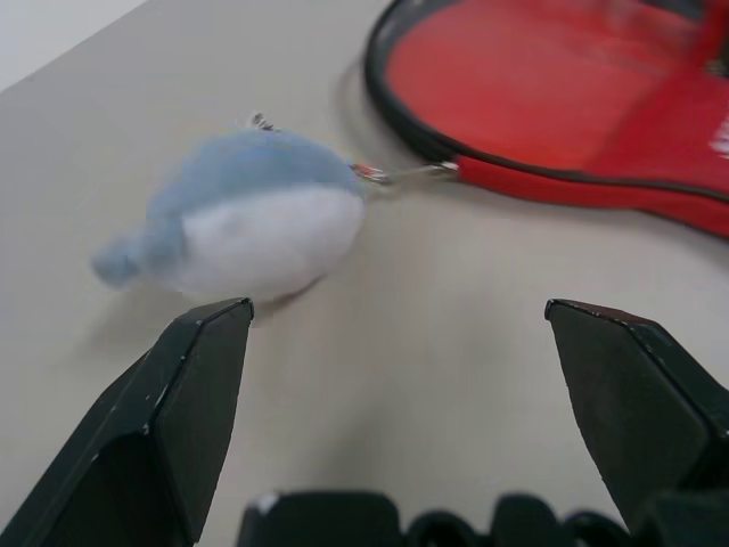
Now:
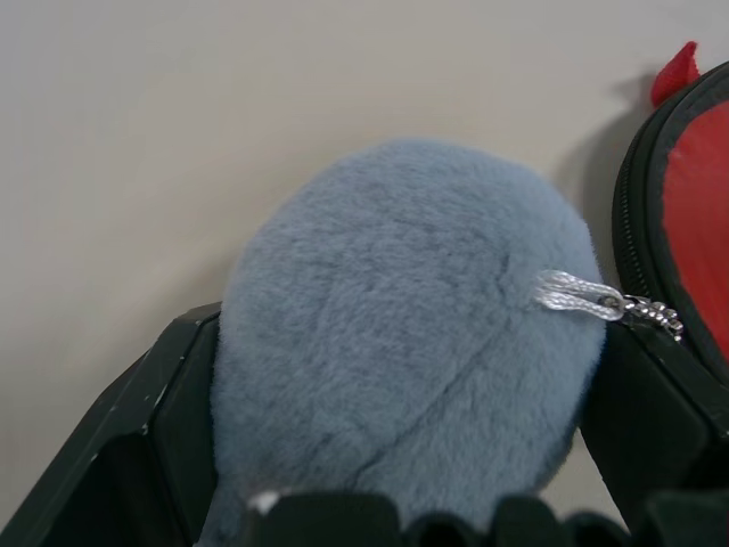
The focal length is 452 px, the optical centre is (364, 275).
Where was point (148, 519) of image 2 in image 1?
on the gripper
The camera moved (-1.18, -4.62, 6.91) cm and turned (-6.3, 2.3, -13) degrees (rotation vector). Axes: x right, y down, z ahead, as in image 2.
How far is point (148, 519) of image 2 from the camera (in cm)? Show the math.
In image 1: it moves with the camera, so can't triangulate
Depth by eye: about 6.2 cm
